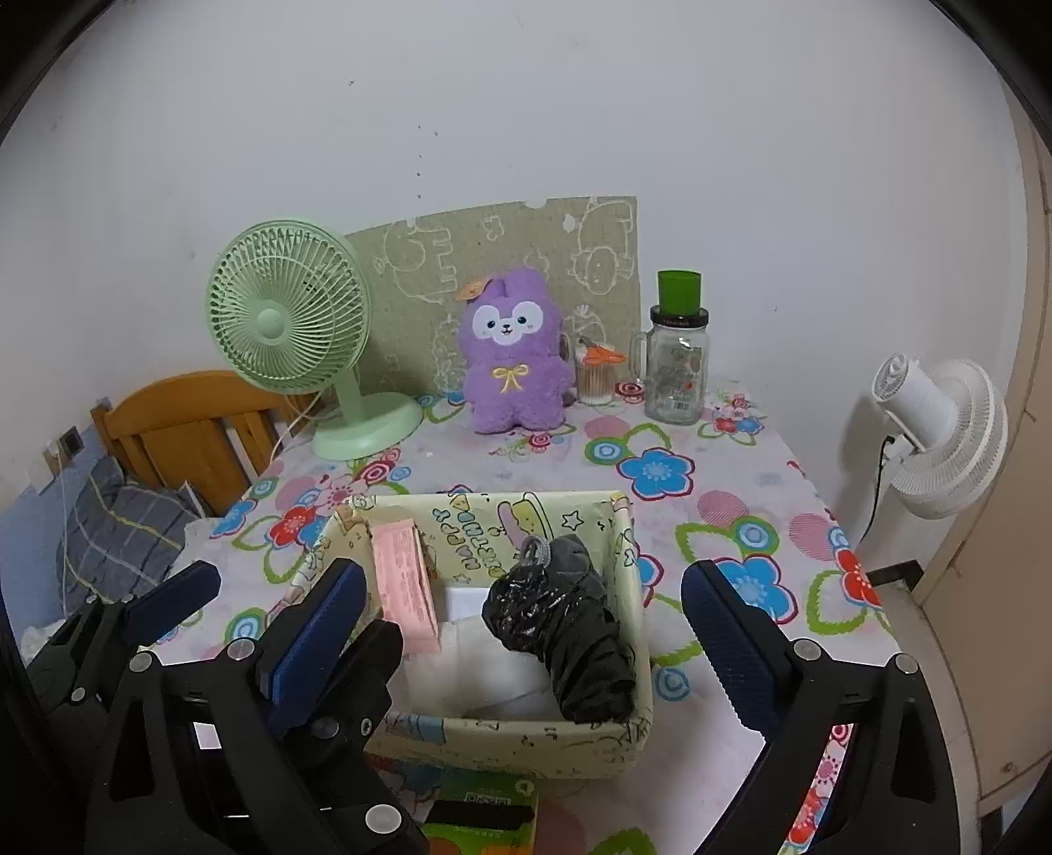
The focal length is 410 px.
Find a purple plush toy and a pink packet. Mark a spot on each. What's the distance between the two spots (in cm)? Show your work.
Purple plush toy: pixel (517, 381), depth: about 49.1 cm
Pink packet: pixel (403, 586), depth: about 25.5 cm
Difference in the image plane: about 19.1 cm
Depth difference = 49.1 - 25.5 = 23.6 cm
Distance = sqrt(difference in the image plane^2 + depth difference^2) = sqrt(19.1^2 + 23.6^2) = 30.4 cm
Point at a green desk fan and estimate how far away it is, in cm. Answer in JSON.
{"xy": [286, 289], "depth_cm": 35.2}
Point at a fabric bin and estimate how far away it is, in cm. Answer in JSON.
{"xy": [473, 535], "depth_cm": 27.2}
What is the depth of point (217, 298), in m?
0.35
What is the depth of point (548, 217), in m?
0.50
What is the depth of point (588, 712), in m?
0.14
